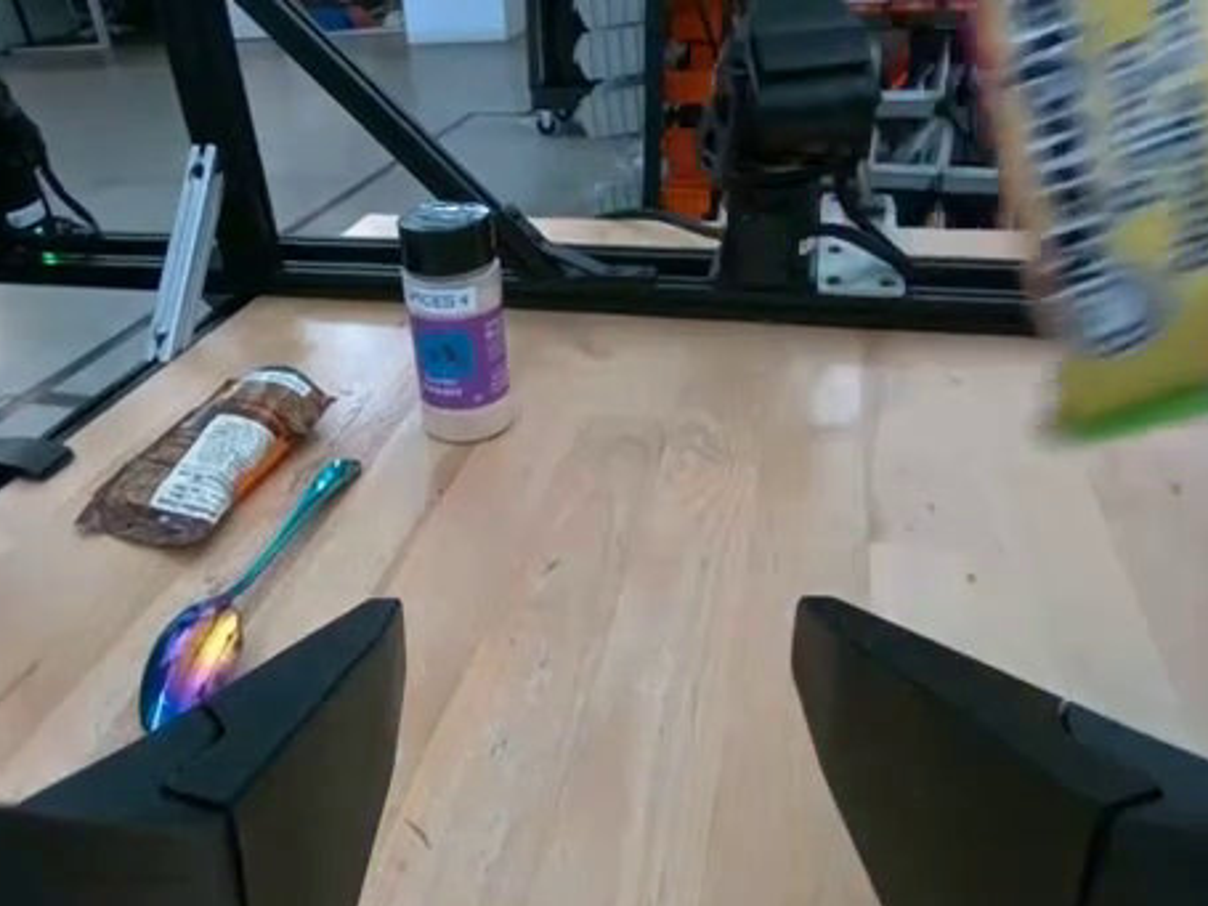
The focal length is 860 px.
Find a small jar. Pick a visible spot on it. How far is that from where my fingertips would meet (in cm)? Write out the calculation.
Where the fingertips would meet: at (598, 629), depth: about 10.9 cm
Small jar: at (447, 237), depth: about 38.5 cm
Ahead = object depth - fingertip depth = 38.5 - 10.9 = 27.6 cm
Right of the fingertips: about -4.1 cm
Down from the fingertips: about -12.8 cm
Total distance = sqrt(ahead^2 + right^2 + down^2) = sqrt(27.6^2 + (-4.1)^2 + (-12.8)^2) = 30.7 cm
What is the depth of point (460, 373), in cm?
42.0
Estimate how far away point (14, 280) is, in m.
0.704
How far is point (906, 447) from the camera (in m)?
0.410
